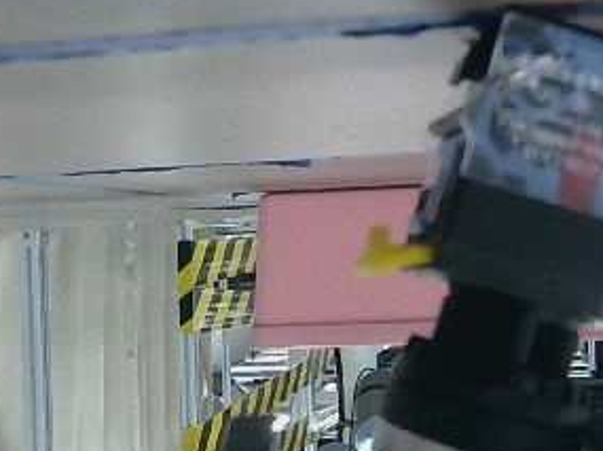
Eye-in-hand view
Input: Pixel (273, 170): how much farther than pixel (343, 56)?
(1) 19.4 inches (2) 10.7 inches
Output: 2
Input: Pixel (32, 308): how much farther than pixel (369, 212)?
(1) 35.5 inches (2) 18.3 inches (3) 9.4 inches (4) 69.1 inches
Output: 1
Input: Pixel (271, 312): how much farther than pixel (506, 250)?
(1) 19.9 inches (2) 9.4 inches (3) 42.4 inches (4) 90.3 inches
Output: 1
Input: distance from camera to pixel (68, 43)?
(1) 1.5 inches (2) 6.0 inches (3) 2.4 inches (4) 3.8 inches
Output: 2
